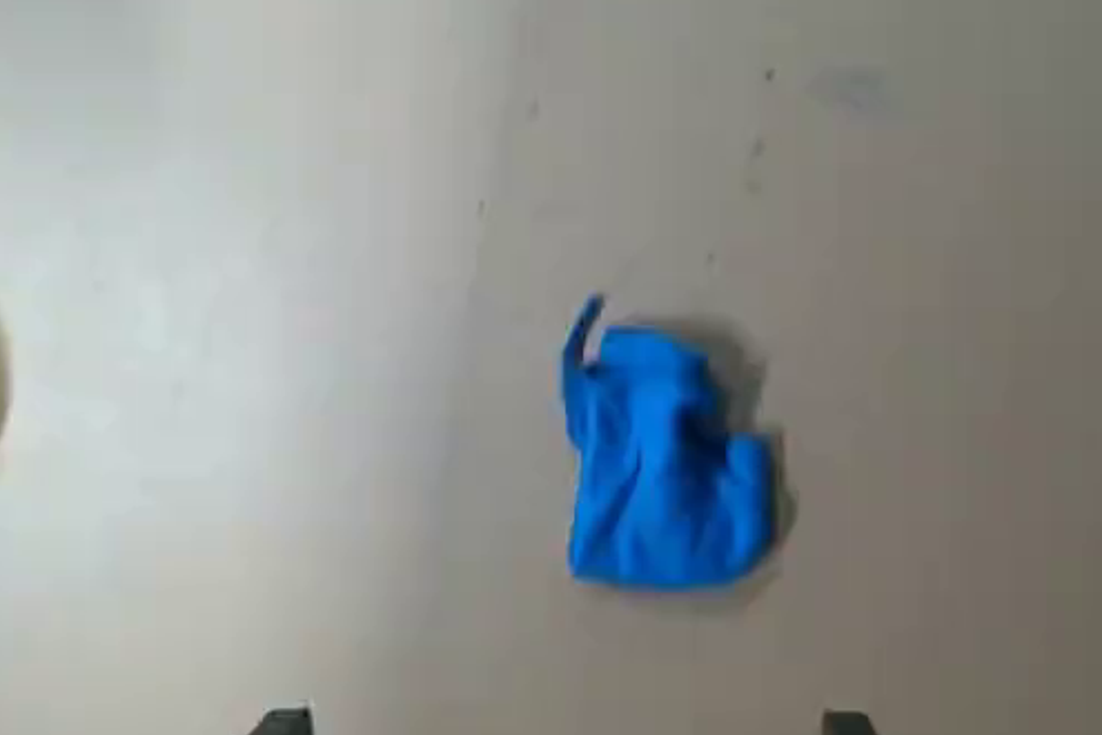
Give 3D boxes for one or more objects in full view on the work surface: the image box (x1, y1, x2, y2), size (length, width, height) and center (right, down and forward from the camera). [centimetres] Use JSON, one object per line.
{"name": "blue cloth", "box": [561, 296, 775, 590], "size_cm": [16.0, 11.5, 3.6], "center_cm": [6.6, 4.7, 47.1]}

